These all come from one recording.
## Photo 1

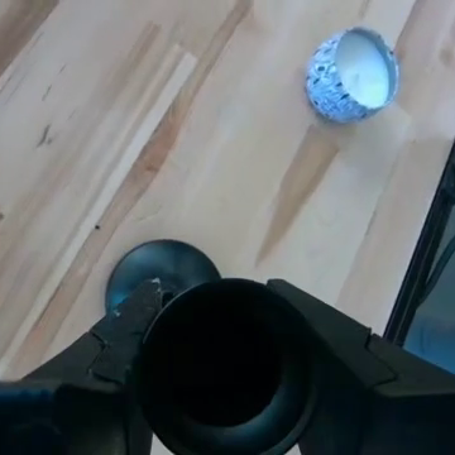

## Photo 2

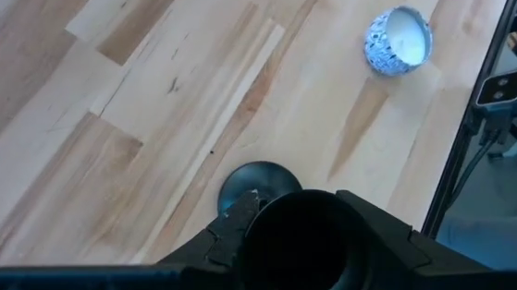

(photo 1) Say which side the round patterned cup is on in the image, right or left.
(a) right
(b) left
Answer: (a)
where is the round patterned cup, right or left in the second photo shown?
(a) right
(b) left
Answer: (a)
